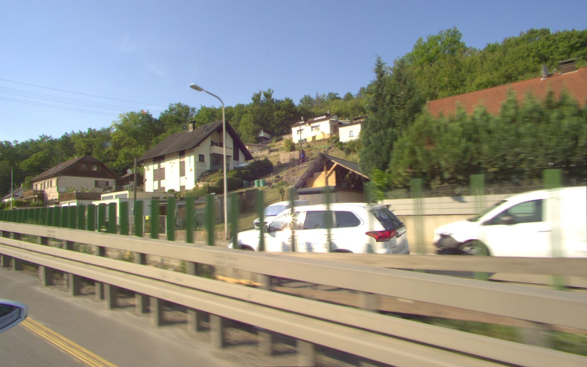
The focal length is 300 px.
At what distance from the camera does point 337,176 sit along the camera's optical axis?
2428 cm

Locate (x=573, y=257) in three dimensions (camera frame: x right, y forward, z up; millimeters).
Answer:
(6039, 6482, -1417)

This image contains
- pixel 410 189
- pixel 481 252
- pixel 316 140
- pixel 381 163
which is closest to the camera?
pixel 481 252

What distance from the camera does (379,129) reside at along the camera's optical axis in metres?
16.2

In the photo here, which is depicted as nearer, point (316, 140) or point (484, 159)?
point (484, 159)

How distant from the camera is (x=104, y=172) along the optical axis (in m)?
55.5

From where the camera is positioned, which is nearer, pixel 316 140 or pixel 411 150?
pixel 411 150

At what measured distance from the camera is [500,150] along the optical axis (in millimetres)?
9229

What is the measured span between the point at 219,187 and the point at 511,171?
31593 millimetres

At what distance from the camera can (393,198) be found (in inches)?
462

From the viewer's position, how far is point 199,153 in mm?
41464

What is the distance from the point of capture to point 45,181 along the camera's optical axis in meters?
53.6

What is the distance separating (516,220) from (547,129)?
3600mm

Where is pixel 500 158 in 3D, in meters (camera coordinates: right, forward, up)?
(6.38, 9.27, 0.90)

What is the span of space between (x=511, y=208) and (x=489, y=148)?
2.86 m

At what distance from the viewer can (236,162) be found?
47.5m

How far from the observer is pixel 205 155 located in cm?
4234

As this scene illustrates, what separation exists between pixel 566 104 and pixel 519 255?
5.00 metres

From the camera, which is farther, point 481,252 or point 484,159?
point 484,159

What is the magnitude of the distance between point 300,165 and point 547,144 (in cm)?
3830

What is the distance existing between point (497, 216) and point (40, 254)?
9454 millimetres

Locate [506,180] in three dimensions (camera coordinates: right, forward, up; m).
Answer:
(7.02, 9.94, 0.28)

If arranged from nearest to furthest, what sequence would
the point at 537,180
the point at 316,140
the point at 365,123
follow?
the point at 537,180
the point at 365,123
the point at 316,140
